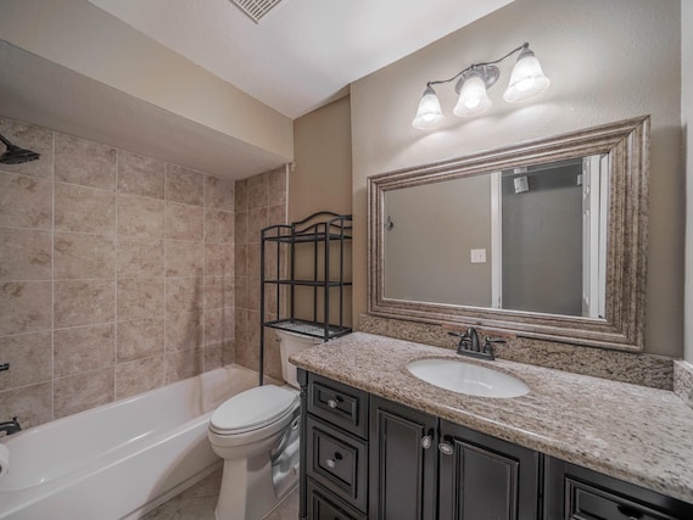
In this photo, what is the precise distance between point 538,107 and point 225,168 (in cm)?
203

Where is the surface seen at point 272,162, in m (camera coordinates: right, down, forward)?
(-0.57, -0.74, 2.00)

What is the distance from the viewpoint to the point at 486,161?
1.17 m

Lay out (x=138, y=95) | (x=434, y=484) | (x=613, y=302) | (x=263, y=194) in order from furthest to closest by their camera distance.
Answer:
(x=263, y=194) → (x=138, y=95) → (x=613, y=302) → (x=434, y=484)

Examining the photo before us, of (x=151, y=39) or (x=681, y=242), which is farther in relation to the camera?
(x=151, y=39)

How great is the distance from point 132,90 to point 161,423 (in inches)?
84.7

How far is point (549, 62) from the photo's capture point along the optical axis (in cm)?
105

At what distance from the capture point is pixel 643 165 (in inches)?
35.0

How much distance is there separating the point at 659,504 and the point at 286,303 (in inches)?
73.5

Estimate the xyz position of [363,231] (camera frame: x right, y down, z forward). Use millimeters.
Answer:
(96, -166, 1559)

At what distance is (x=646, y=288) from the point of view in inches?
35.3

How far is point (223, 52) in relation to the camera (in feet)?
4.35

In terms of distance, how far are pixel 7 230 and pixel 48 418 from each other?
1.09 m

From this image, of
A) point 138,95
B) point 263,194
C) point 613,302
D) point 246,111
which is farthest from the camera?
point 263,194

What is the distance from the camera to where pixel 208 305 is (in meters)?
2.26

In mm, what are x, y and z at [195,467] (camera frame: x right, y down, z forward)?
(-907, 1235, 1551)

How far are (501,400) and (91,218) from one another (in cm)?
236

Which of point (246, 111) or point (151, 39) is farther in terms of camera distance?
point (246, 111)

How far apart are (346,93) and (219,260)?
5.54ft

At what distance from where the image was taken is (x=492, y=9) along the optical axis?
1144mm

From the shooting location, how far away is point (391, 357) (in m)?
1.13

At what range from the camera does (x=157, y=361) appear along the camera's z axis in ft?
6.38
